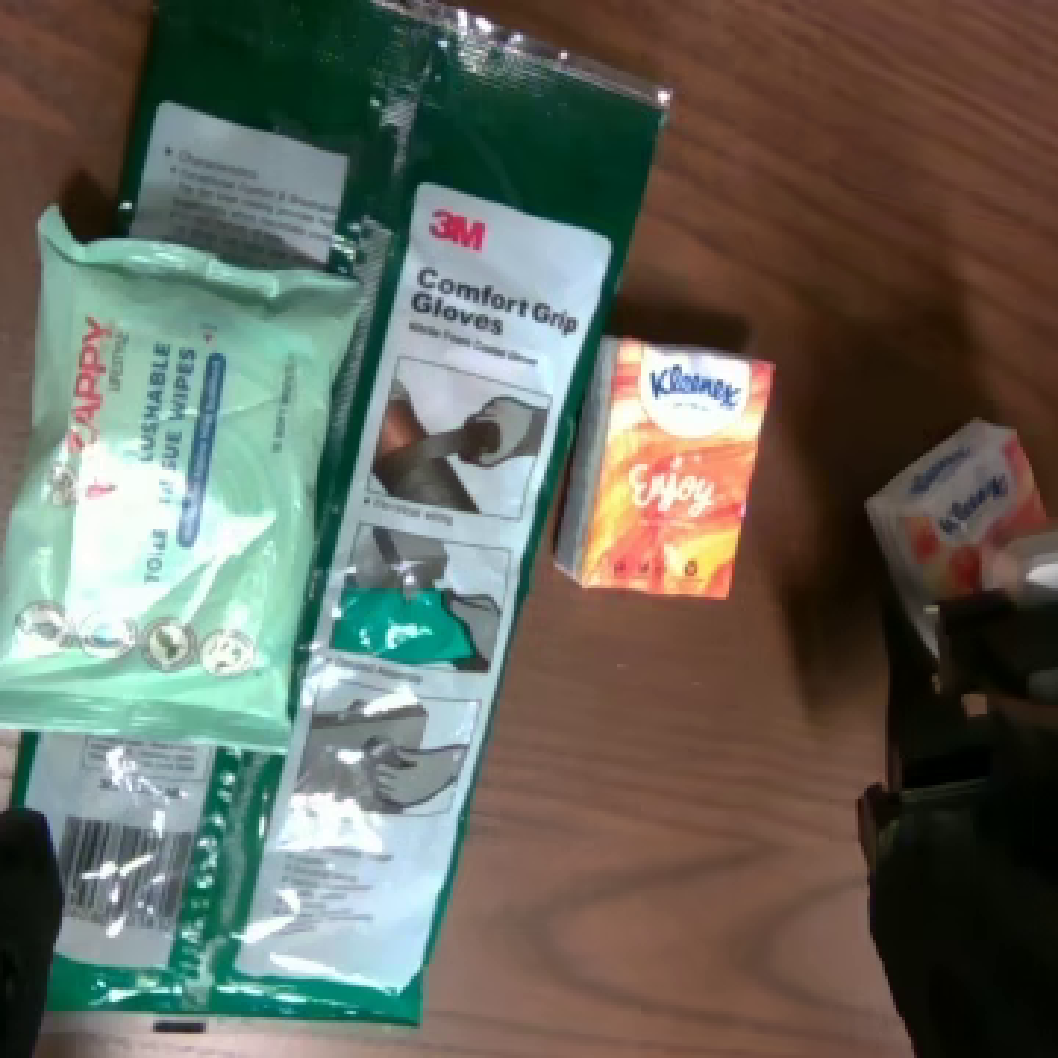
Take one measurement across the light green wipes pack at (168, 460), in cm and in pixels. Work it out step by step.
Real span ≈ 12.5 cm
Edge pixels: (120, 733), (205, 253)
Span in pixels = √((205 − 120)² + (733 − 253)²) = 487 px
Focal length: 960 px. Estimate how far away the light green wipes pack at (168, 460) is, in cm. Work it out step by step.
Depth = focal length × real span ÷ span in pixels = 960 × 12.5 ÷ 487 = 24.6 cm
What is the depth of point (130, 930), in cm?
27.7
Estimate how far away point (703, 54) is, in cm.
28.2
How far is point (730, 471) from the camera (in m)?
0.282
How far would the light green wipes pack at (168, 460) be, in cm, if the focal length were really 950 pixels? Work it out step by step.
Depth = focal length × real span ÷ span in pixels = 950 × 12.5 ÷ 487 = 24.4 cm
